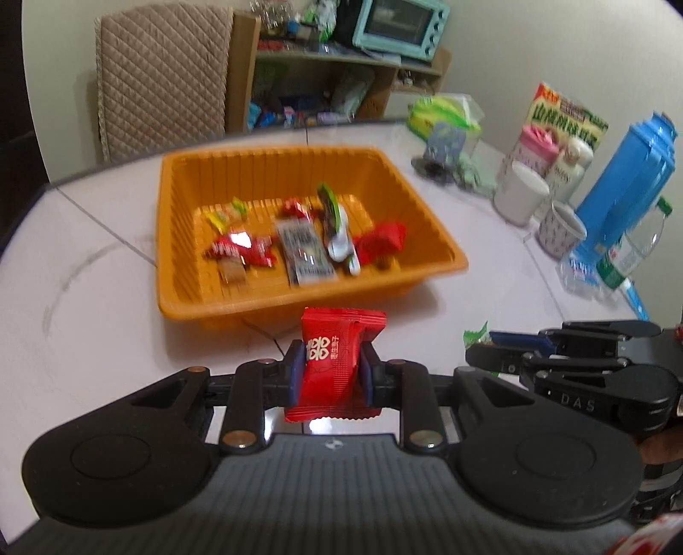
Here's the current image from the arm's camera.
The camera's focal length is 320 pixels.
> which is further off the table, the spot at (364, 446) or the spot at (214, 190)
The spot at (364, 446).
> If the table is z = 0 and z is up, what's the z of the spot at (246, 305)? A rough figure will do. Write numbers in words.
Seven centimetres.
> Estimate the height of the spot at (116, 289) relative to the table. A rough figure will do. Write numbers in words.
Zero centimetres.
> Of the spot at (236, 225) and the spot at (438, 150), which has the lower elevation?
The spot at (236, 225).
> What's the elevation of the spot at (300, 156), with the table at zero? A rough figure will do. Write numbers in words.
Six centimetres.
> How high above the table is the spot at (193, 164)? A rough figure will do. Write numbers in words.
Six centimetres.
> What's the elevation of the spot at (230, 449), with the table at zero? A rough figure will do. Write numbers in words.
Eighteen centimetres.
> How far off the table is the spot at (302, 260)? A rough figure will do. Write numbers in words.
Three centimetres.
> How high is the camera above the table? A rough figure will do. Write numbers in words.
Twenty-five centimetres.
